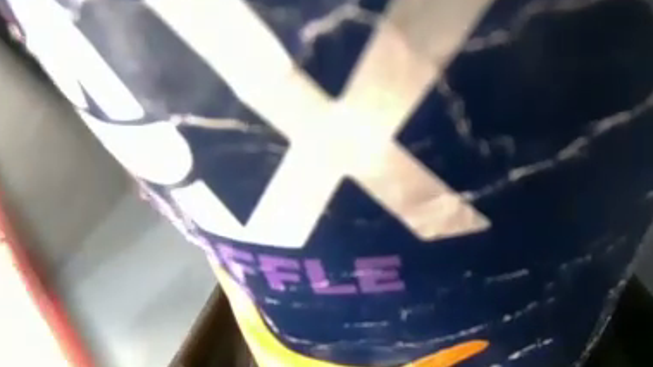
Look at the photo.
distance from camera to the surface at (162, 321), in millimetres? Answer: The camera is 233 millimetres from the surface at (162, 321).
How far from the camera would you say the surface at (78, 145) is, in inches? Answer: 11.9 inches, roughly.
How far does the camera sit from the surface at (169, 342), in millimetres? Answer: Roughly 227 millimetres from the viewpoint.
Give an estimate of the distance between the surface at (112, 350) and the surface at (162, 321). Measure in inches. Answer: The distance is about 0.9 inches.
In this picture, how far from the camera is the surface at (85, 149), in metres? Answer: The camera is 0.299 metres from the surface at (85, 149).
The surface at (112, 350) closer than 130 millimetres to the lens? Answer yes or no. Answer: no
